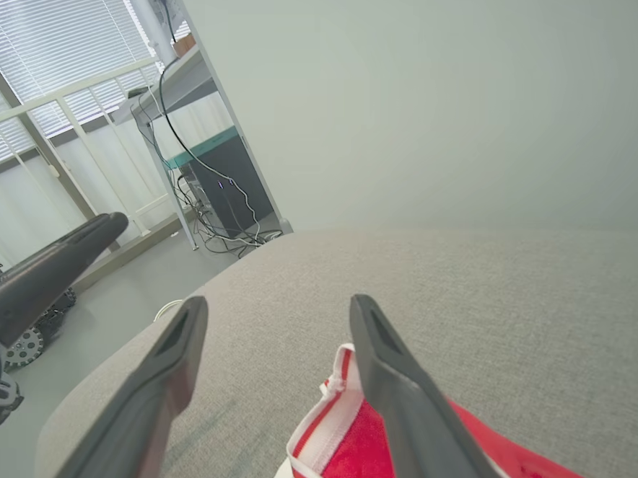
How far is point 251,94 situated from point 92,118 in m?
2.288

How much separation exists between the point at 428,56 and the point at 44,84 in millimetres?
2960

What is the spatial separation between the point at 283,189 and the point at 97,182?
2368 millimetres

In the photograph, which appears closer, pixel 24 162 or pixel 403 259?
pixel 403 259

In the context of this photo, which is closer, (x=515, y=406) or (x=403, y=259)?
(x=515, y=406)

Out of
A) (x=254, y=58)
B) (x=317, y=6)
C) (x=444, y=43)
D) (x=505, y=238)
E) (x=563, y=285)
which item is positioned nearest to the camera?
(x=563, y=285)

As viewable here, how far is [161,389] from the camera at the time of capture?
7.2 centimetres

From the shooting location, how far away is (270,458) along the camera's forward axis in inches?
8.54

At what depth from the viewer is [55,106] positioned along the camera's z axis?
2.505 metres

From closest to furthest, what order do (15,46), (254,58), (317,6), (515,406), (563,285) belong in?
(515,406)
(563,285)
(317,6)
(254,58)
(15,46)

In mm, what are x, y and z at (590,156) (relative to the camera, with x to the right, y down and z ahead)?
(379, -114, 552)

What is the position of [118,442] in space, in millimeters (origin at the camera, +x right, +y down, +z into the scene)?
(-36, 37, 57)

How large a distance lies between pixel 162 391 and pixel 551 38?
0.630m

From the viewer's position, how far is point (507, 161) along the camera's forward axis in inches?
24.73

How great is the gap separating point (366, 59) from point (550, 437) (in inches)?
26.42

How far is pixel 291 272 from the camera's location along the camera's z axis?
46.7 centimetres

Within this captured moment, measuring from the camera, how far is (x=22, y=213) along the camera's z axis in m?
2.373

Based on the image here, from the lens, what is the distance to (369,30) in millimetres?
665

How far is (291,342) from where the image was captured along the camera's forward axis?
32.1 cm

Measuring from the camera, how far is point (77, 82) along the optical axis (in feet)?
8.352

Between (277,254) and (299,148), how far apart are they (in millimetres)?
454

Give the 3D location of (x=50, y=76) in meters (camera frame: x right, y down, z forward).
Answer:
(-1.968, -1.206, 2.462)

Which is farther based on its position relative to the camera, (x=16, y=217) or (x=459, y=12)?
(x=16, y=217)
